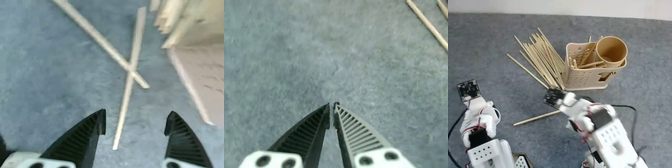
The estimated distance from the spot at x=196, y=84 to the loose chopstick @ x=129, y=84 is 8.6 cm.
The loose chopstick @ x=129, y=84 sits 21.5 cm from the camera.
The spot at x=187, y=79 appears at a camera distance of 21.8 cm.
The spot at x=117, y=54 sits 20.7 cm from the camera.
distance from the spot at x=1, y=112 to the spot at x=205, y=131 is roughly 28.6 cm
